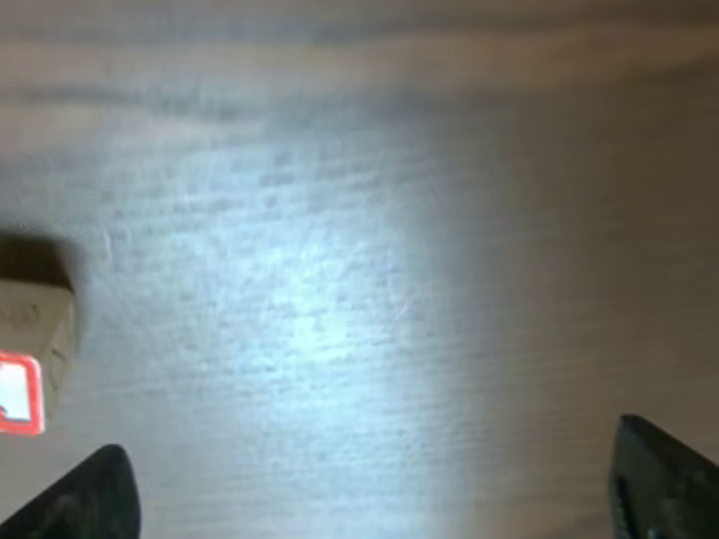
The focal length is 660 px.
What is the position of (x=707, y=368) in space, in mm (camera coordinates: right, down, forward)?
(120, 34, 227)

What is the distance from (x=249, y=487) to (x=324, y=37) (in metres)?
0.170

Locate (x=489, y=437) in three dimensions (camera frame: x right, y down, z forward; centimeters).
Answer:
(4.7, 6.1, 24.1)

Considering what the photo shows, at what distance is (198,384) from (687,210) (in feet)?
0.530

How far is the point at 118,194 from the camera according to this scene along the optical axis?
17.8 centimetres

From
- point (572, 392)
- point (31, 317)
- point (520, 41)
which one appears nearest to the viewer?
point (520, 41)

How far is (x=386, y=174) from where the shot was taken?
0.587 ft

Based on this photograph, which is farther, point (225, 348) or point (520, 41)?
point (225, 348)

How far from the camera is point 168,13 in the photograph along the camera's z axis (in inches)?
5.98

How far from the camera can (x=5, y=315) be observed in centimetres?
18.0

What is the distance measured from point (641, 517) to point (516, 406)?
0.147 metres

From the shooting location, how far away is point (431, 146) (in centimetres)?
17.5

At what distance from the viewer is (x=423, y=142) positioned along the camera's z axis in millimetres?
174

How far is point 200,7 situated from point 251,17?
12 mm

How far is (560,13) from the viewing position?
0.157 metres

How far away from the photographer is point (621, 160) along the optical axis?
0.180 metres

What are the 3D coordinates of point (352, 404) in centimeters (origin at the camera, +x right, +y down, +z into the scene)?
(-0.2, 4.6, 22.8)

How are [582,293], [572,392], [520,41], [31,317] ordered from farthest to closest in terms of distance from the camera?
[572,392] > [582,293] > [31,317] > [520,41]

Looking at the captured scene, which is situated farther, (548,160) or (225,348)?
(225,348)

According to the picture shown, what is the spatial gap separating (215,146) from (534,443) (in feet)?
0.520

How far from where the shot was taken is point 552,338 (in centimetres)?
21.6

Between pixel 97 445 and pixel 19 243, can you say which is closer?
pixel 19 243
